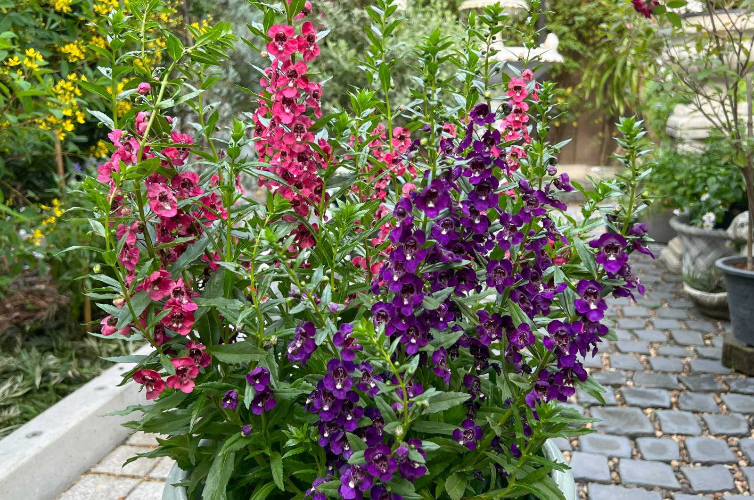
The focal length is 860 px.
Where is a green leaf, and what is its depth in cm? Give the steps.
Location: (237, 353)
Opposite edges: (209, 352), (266, 353)
Size in pixels = √((266 − 209)² + (353 − 352)²) = 57 px
Real size ≈ 6.5 cm
Depth = focal length × real size ÷ size in pixels = 860 × 6.5 ÷ 57 = 98.1 cm
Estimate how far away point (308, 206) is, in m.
1.059
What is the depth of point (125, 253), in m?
0.966
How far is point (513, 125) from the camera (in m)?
1.106
